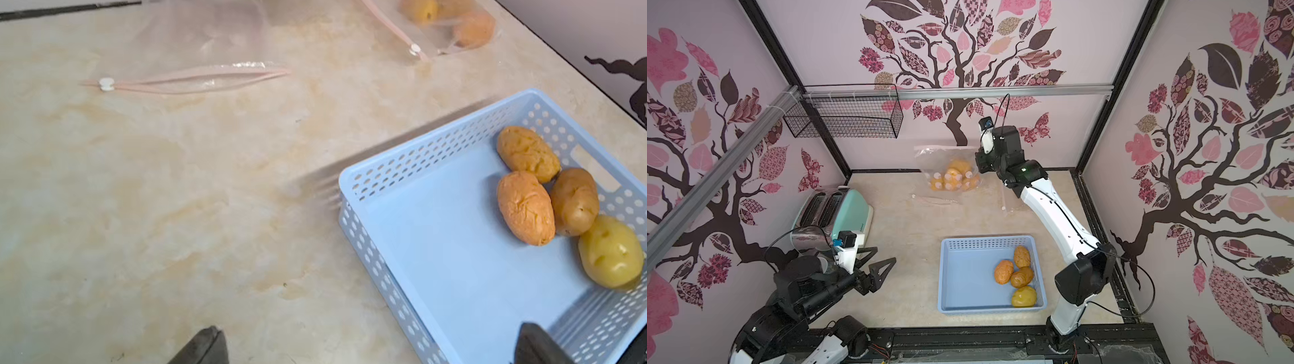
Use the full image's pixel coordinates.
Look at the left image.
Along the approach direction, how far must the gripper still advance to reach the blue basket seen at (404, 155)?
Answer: 308 millimeters
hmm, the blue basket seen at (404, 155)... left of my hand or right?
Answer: Right
